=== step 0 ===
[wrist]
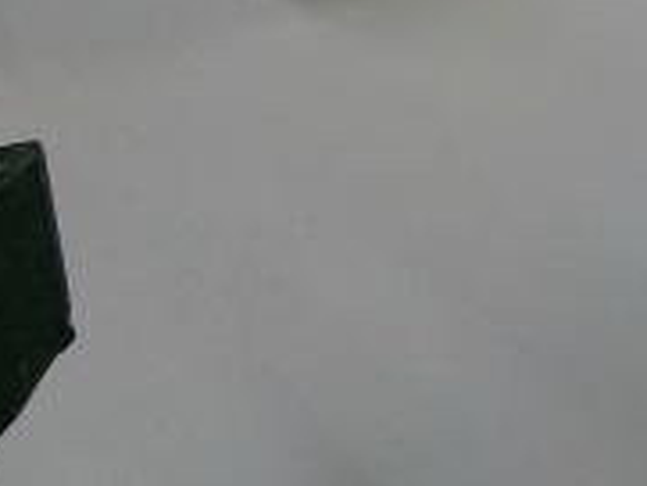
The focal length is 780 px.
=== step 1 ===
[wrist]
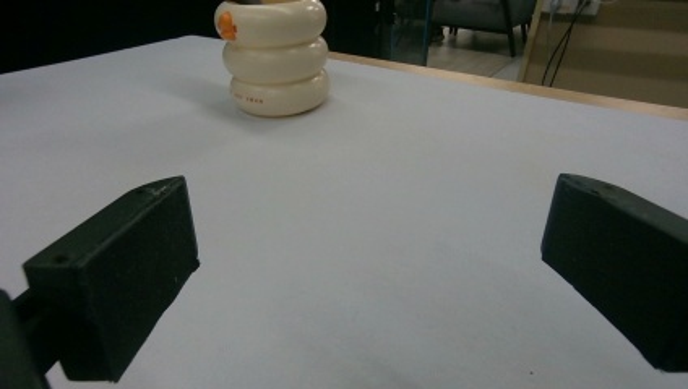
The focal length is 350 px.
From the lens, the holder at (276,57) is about 311 millimeters away.
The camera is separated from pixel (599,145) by 281 millimeters.
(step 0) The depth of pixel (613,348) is 193 millimeters.
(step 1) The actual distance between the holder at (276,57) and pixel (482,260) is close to 240 millimeters.
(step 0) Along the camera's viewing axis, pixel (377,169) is 237 millimeters out.
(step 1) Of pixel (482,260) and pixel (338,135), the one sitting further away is pixel (338,135).
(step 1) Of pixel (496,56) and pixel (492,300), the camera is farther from pixel (496,56).
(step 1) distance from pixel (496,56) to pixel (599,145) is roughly 3212 millimeters
